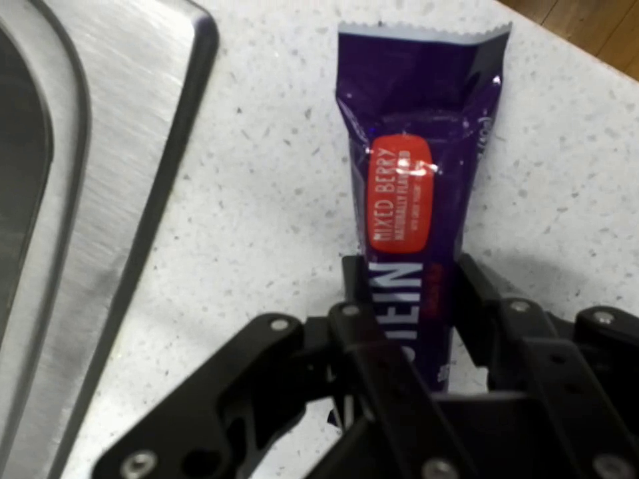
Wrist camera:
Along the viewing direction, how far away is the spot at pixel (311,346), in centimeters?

roughly 12.1 cm

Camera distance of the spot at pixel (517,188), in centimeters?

roughly 17.2 cm

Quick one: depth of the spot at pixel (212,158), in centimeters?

roughly 18.9 cm

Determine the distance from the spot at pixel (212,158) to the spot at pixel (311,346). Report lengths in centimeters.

roughly 9.7 cm

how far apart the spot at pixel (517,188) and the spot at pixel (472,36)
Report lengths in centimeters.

roughly 5.4 cm

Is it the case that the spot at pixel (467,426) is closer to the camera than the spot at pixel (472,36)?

yes

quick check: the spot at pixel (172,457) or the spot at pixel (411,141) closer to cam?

the spot at pixel (172,457)

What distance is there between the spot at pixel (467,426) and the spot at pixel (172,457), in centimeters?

roughly 5.3 cm

